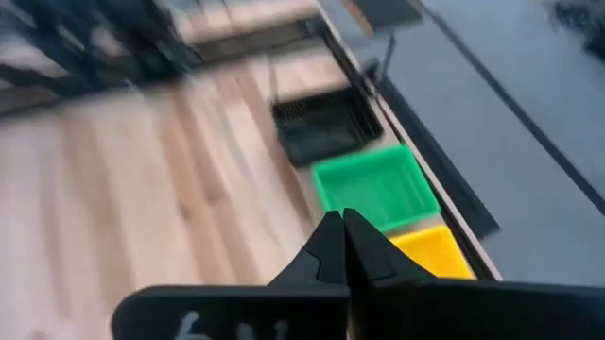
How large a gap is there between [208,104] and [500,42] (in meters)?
2.24

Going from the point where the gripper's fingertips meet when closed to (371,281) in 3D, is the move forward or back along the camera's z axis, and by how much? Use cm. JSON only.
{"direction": "back", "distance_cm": 4.5}

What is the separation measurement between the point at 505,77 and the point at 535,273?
3.952 feet

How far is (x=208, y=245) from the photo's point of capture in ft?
1.55

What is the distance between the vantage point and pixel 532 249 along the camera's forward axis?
143.0 centimetres

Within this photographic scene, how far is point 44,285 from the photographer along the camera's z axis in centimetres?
42.8

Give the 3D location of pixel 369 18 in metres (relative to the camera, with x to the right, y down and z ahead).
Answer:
(0.417, -1.024, 2.034)

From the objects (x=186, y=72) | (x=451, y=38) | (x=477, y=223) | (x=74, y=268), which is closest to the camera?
(x=74, y=268)

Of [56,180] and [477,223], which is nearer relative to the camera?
[56,180]

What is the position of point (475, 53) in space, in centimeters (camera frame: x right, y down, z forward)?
(110.4, -77.4, 198.6)

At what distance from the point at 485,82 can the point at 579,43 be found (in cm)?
91.6

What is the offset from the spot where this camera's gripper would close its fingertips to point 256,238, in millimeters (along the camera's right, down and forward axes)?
(-90, 89, 376)

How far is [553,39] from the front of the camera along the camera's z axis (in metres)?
2.12

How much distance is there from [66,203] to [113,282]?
0.16 metres

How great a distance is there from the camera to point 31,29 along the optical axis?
1.174 ft

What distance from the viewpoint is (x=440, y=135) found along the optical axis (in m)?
1.67

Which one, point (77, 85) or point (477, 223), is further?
point (477, 223)

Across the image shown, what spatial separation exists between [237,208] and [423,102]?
1557 mm

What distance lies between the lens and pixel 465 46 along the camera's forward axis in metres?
2.00

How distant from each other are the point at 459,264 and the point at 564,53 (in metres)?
2.48

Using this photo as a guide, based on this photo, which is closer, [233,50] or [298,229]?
[298,229]

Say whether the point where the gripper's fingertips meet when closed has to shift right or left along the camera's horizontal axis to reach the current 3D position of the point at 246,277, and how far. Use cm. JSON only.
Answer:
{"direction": "left", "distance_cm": 10.2}

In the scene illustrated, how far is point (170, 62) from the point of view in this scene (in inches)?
22.81

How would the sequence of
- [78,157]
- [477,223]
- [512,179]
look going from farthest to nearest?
[512,179] > [477,223] > [78,157]

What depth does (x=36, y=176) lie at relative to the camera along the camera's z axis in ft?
1.62

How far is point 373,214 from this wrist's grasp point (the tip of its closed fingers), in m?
0.37

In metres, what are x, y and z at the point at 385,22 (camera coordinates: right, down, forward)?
(0.526, -1.001, 2.037)
